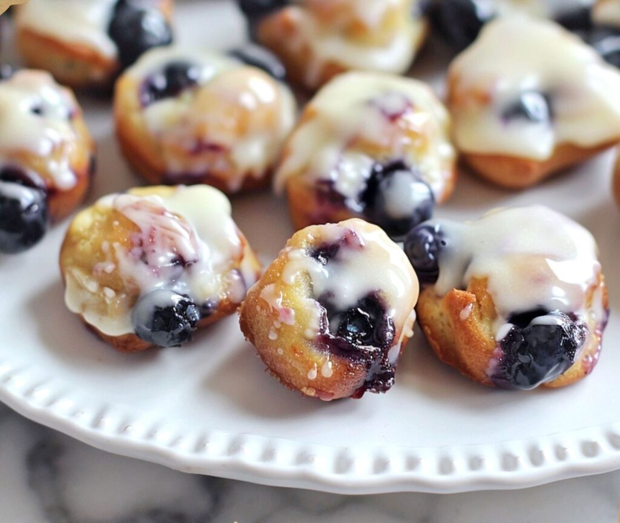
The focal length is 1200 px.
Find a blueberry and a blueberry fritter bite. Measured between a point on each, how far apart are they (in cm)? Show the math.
Blueberry: pixel (539, 351), depth ≈ 20.4 cm
Blueberry fritter bite: pixel (511, 297), depth ≈ 21.0 cm
Offset across the image ≈ 1.0 cm
Depth offset = 21.0 - 20.4 = 0.6 cm
Straight-line distance = √(offset across the image² + depth offset²) = √(1.0² + 0.6²) = 1.2 cm
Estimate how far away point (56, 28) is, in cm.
26.6
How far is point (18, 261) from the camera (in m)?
0.239
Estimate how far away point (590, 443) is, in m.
0.204
